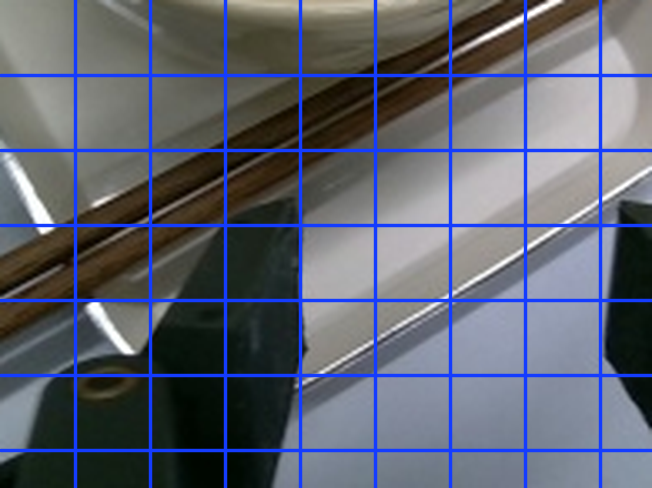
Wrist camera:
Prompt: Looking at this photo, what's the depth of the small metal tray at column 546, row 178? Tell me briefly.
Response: I'd say 174 millimeters.

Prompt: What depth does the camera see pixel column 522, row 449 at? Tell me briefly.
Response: The camera is 164 millimeters from pixel column 522, row 449.

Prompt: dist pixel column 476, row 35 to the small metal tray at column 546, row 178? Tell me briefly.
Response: 39 millimeters or so.

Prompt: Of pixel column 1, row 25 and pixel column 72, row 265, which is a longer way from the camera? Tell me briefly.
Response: It's pixel column 1, row 25.

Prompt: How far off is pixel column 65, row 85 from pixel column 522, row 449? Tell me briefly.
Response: It's about 132 millimeters.

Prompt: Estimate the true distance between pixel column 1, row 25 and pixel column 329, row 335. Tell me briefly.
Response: Approximately 100 millimeters.

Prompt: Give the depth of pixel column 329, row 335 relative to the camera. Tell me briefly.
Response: Approximately 162 millimeters.

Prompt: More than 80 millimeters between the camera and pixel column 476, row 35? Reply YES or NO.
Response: YES

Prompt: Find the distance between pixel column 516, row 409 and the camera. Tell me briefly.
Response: Its depth is about 165 millimeters.

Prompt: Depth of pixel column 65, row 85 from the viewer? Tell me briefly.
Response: 166 millimeters or so.

